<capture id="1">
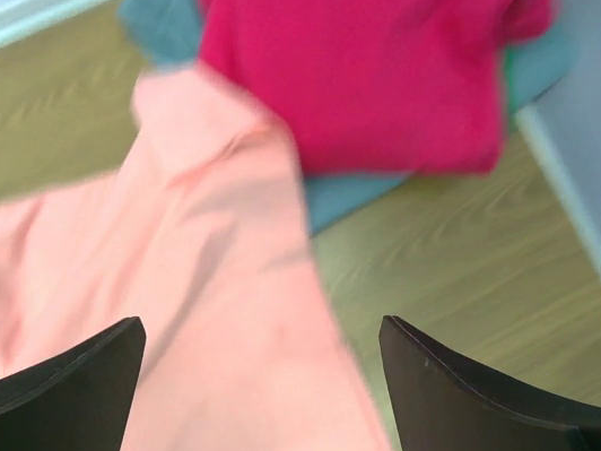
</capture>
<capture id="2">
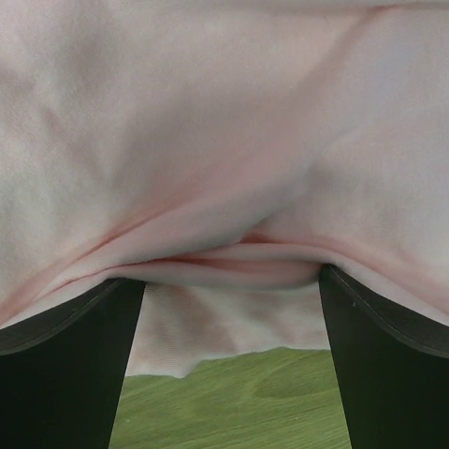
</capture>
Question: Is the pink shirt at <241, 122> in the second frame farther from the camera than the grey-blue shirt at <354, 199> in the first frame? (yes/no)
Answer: No

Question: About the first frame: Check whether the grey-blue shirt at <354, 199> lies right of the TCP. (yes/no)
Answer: Yes

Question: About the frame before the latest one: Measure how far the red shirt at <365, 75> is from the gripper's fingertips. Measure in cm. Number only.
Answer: 19.1

